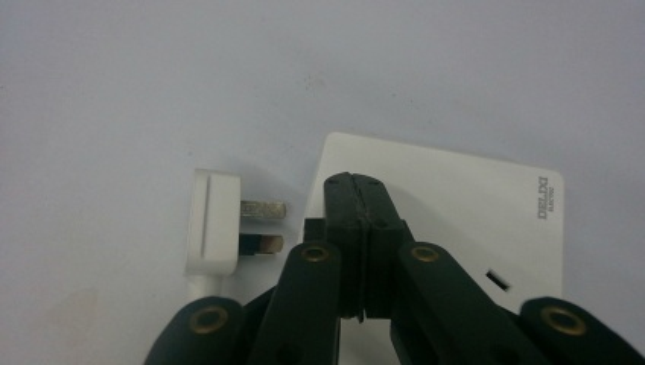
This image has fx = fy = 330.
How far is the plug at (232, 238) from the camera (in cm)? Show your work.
True size ≈ 3.3 cm
Opposite edges: (189, 234), (282, 244)
Size in the image = √((282 − 189)² + (244 − 234)²) = 94 px
Distance from the camera = focal length × true size ÷ size in the image = 330 × 3.3 ÷ 94 = 11.6 cm
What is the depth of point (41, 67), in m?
0.179
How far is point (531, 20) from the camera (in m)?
0.159
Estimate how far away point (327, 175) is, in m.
0.116
